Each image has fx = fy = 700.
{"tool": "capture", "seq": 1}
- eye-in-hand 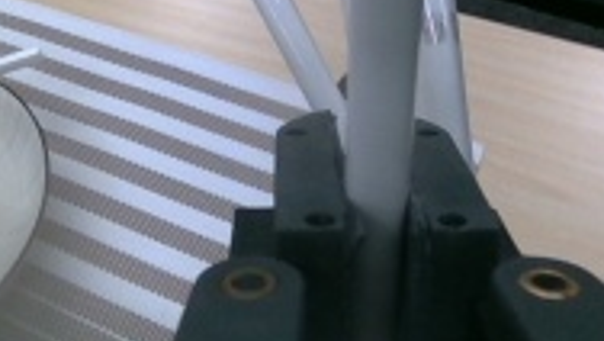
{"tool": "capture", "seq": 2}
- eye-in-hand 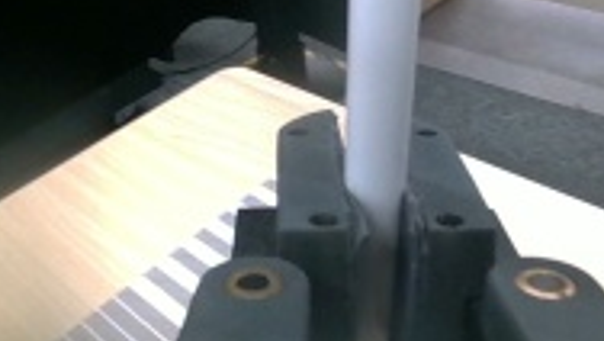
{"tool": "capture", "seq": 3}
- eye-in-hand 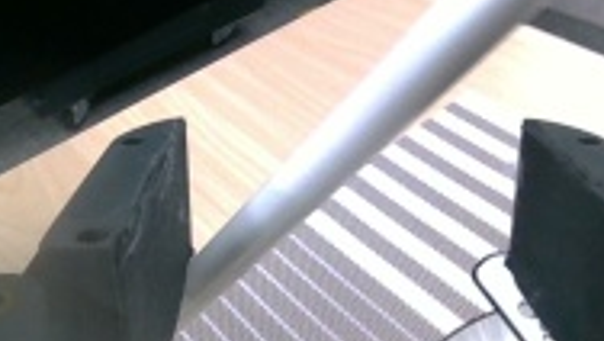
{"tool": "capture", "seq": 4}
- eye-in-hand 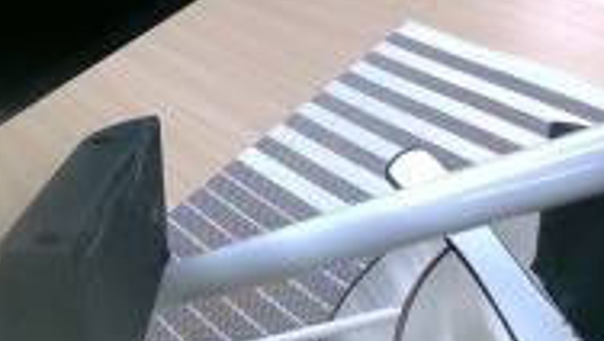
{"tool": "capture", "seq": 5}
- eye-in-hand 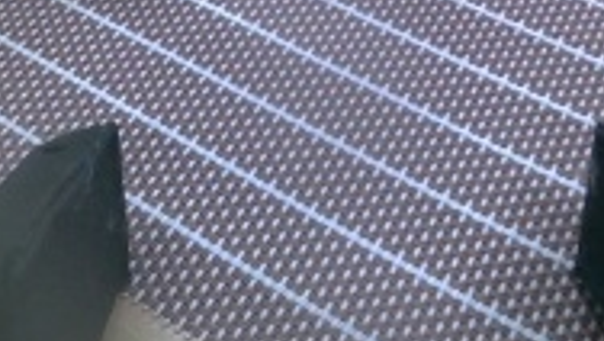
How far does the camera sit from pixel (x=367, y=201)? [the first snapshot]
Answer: about 86 mm
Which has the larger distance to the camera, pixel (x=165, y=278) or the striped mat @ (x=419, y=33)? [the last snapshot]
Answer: the striped mat @ (x=419, y=33)
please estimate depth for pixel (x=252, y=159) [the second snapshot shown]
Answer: about 557 mm
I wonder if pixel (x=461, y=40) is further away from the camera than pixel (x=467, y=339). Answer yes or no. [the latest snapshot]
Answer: yes
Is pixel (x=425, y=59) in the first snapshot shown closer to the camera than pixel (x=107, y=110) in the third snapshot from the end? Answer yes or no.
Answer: yes
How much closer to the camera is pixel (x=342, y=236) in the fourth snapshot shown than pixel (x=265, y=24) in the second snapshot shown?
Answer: 1633 mm
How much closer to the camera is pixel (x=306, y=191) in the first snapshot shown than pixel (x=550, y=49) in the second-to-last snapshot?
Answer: 310 mm
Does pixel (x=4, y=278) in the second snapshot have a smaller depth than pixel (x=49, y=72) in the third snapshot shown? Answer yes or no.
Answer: yes
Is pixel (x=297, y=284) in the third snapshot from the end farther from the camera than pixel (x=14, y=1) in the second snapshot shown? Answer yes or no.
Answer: no
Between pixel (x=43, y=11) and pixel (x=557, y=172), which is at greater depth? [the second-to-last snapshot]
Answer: pixel (x=43, y=11)
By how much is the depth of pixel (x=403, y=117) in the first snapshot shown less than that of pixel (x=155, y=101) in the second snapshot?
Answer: 1710 mm
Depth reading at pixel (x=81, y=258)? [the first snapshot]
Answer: about 312 mm
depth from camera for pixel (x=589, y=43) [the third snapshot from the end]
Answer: about 1613 mm
